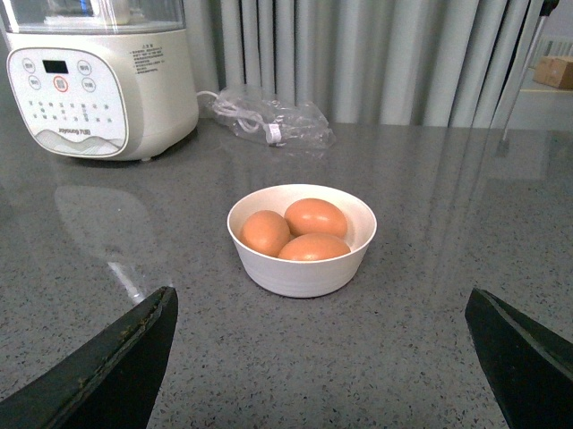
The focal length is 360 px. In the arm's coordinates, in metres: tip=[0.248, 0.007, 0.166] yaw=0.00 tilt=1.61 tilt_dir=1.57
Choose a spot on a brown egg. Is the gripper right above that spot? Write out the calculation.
Brown egg: at (317, 246)
Going straight down, the gripper lands: below the picture
Offset right in the picture ≈ 0.012 m
Offset up in the picture ≈ 0.140 m
Picture right, in the arm's axes = (cos(yaw), sin(yaw)) = (cos(0.00), sin(0.00)) = (1.000, 0.000)
Picture up, in the arm's axes = (-sin(yaw), cos(yaw)) = (0.000, 1.000)
Move = offset right × picture right + offset up × picture up = 0.012 × (1.000, 0.000) + 0.140 × (0.000, 1.000) = (0.012, 0.140) m
Goal = tip + move = (0.248, 0.007) + (0.012, 0.140) = (0.260, 0.147) m
Length of the move = √(0.012² + 0.140²) = 0.141 m
Lined up (within 0.02 m)? 0.141 ≥ 0.02, so no
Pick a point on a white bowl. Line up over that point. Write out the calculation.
White bowl: at (297, 279)
Going straight down, the gripper lands: below the picture
Offset right in the picture ≈ -0.003 m
Offset up in the picture ≈ 0.123 m
Picture right, in the arm's axes = (cos(yaw), sin(yaw)) = (cos(0.00), sin(0.00)) = (1.000, 0.000)
Picture up, in the arm's axes = (-sin(yaw), cos(yaw)) = (0.000, 1.000)
Move = offset right × picture right + offset up × picture up = -0.003 × (1.000, 0.000) + 0.123 × (0.000, 1.000) = (-0.003, 0.123) m
Goal = tip + move = (0.248, 0.007) + (-0.003, 0.123) = (0.245, 0.130) m
Length of the move = √((-0.003)² + 0.123²) = 0.123 m
Lined up to begin with (within 0.02 m)? 0.123 ≥ 0.02, so no
